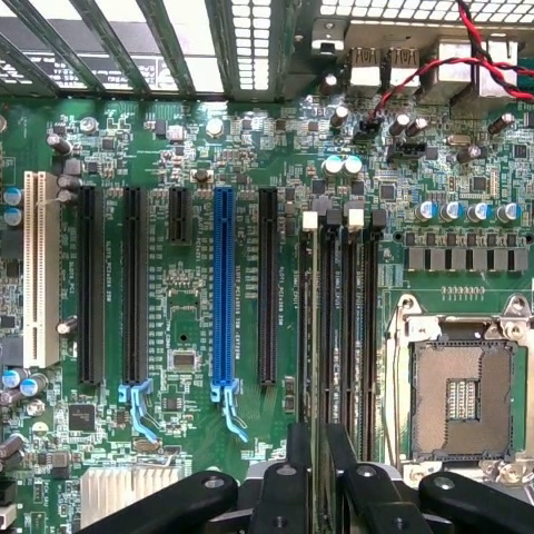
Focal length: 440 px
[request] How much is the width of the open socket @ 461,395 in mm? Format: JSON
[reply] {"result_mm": 50}
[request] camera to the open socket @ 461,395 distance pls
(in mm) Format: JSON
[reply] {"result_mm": 215}
